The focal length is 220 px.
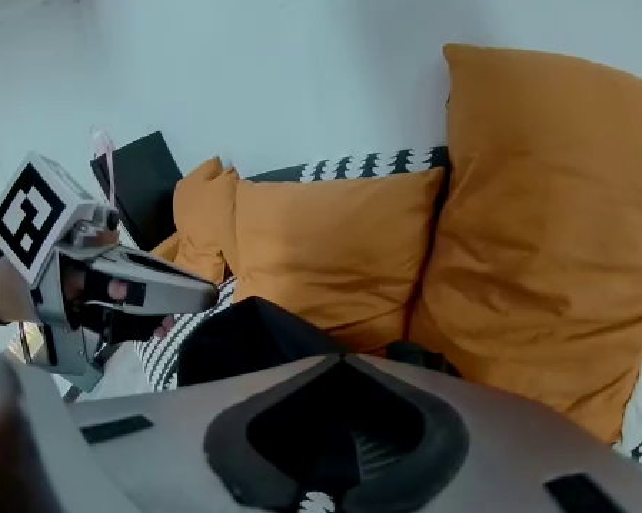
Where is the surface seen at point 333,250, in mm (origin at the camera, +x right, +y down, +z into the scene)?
(20, -9, 339)

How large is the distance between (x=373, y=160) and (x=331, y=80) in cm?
18.4

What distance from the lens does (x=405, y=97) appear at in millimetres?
295

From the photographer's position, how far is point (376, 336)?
320 mm

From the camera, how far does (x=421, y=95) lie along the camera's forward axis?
0.277m

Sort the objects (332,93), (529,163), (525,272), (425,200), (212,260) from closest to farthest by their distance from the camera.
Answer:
1. (529,163)
2. (525,272)
3. (425,200)
4. (332,93)
5. (212,260)

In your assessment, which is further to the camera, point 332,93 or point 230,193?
point 230,193

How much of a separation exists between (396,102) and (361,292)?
0.335 m

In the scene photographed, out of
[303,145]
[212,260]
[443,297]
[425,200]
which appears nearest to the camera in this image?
[443,297]

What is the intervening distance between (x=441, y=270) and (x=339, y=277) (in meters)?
0.157

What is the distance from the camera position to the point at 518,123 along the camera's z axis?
0.132 metres

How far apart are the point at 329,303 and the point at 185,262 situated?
646 mm

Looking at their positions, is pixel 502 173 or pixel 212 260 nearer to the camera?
pixel 502 173

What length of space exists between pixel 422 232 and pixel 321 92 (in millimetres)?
346

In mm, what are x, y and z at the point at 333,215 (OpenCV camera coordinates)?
(20, -65, 335)

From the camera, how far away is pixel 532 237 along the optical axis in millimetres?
144

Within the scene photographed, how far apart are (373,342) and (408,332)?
57mm

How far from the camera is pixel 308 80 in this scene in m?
0.369

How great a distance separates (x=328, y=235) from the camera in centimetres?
34.1

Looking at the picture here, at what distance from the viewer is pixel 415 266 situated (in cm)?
30.3

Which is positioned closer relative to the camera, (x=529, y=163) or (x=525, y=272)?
(x=529, y=163)

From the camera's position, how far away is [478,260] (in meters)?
0.199

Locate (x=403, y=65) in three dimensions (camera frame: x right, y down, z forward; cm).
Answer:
(12.7, -31.3, 25.9)
